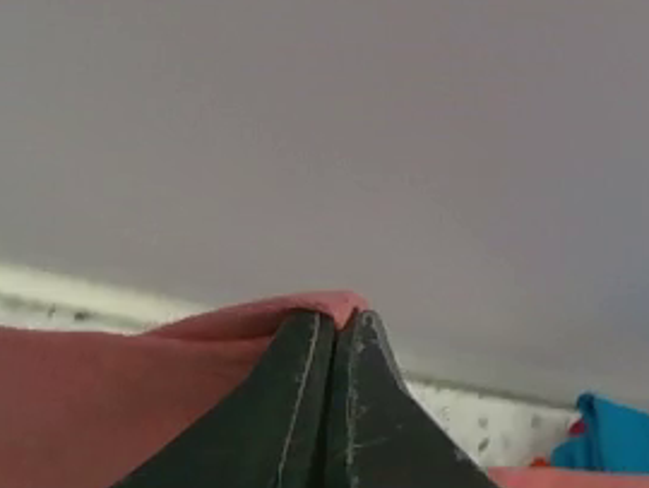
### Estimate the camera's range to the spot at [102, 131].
Its depth is about 49.0 centimeters.

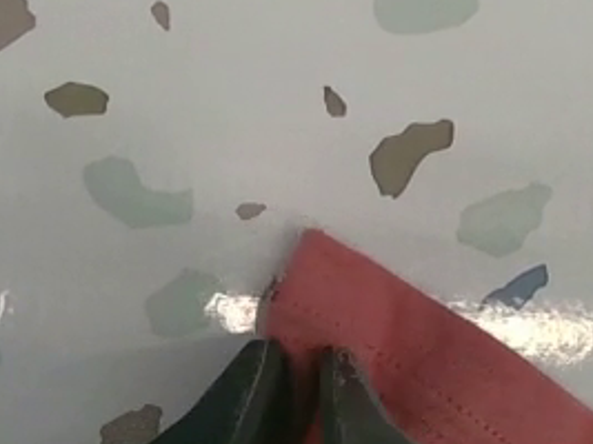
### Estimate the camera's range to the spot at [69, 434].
Its depth is about 14.8 centimeters.

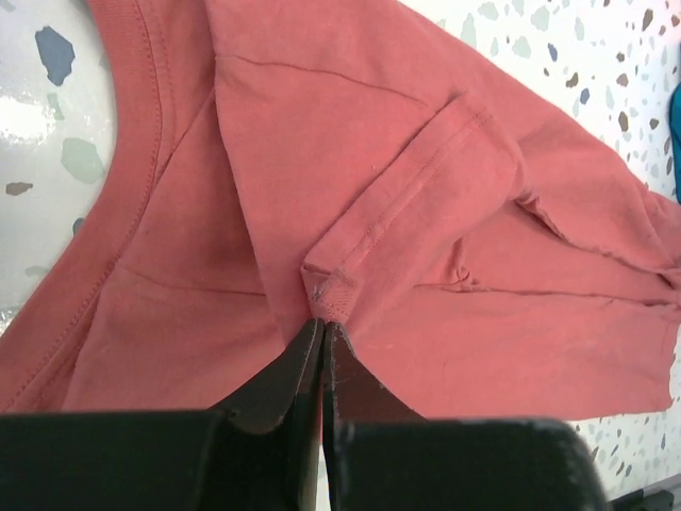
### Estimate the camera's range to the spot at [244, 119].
Its depth is about 19.5 centimeters.

